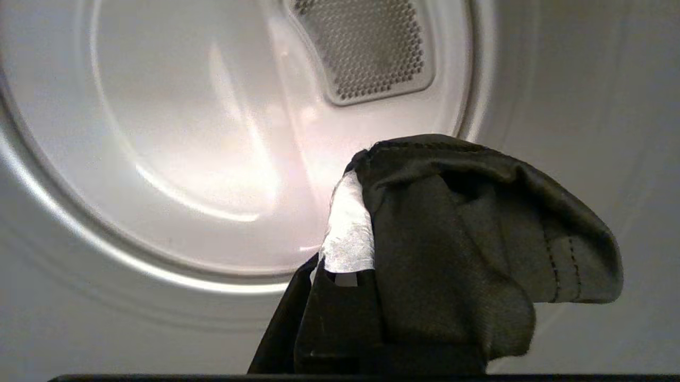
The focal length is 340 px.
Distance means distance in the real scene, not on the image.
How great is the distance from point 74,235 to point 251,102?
0.31 metres

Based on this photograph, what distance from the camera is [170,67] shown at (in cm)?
48.5

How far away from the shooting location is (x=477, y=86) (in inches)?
20.37

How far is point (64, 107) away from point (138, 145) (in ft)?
0.32

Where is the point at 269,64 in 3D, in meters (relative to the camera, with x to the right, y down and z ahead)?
(-0.105, -0.186, 0.503)

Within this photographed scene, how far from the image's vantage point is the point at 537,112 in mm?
495

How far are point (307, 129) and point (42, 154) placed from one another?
1.187ft

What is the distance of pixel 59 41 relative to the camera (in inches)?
17.12

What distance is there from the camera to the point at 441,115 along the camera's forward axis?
1.786ft

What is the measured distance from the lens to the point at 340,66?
512mm

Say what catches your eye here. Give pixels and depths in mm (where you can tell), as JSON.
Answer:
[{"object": "perforated vent", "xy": [366, 48], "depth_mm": 503}, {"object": "garment", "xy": [451, 254]}, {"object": "dryer drum", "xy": [175, 159], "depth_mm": 527}]

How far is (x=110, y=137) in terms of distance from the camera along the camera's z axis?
49.5cm

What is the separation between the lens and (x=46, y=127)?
1.495 feet

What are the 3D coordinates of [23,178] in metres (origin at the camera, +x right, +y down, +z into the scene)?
(-0.412, -0.017, 0.443)

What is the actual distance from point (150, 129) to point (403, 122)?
1.267ft
